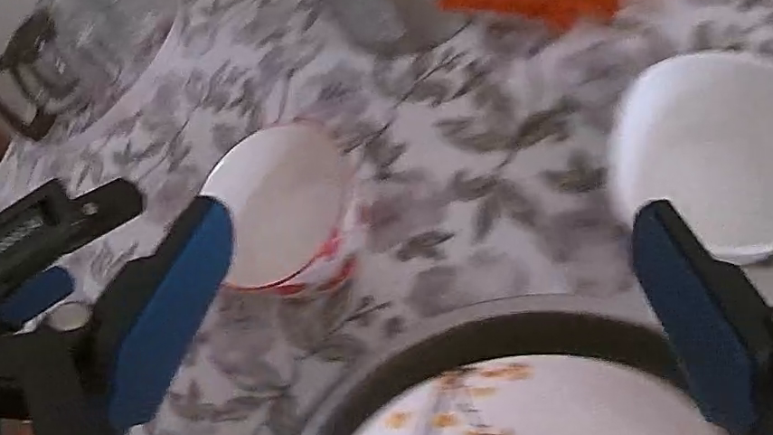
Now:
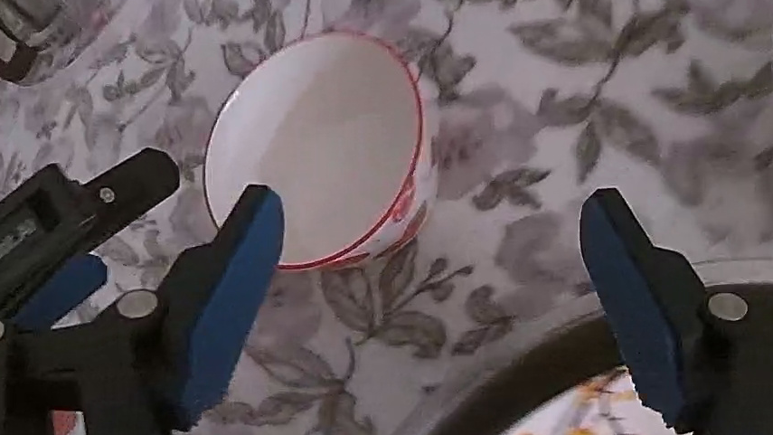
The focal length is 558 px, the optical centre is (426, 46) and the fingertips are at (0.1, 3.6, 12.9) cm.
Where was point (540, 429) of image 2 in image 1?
[409, 410]
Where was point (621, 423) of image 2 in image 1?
[478, 414]
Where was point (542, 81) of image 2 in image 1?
[455, 165]
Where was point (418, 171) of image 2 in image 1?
[345, 224]
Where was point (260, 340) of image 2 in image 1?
[228, 355]
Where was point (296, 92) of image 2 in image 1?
[268, 166]
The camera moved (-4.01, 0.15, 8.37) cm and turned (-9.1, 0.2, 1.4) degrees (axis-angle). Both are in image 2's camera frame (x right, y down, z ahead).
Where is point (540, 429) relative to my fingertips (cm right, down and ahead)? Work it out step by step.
Same point in image 1: (409, 410)
Lens distortion: noticeable, but triangulation still works here
With the camera's turn undone = (409, 410) rotated by (9.1, -0.2, -1.4) degrees = (416, 295)
Shift in y = 295 - 429 = -134 px
Pixels from centre = 295 - 46 = 249 px
Depth = (focal length * move down - pixels from centre * move ahead) / shift = (558 * 0.15 - 249 * 8.37) / (-134) = (83.7 - 2084.13) / (-134) = -2000.43 / (-134) = 14.9 cm
Right of the camera: about 3.7 cm
Down from the camera: about 12.6 cm
Offset = (right, down, depth) - fingertips = (3.7, 12.6, 14.9) - (0.1, 3.6, 12.9) = (3.6, 9.0, 2.0) cm
If I closed now, would that point be between the fingertips? no
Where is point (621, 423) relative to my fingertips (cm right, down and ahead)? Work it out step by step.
Same point in image 1: (478, 414)
Lens distortion: too large to triangulate
Depth by eye: about 14.8 cm
Right of the camera: about 6.6 cm
Down from the camera: about 12.7 cm
Offset = (right, down, depth) - fingertips = (6.6, 12.7, 14.8) - (0.1, 3.6, 12.9) = (6.5, 9.1, 1.9) cm
If I closed now, would that point be between the fingertips? no
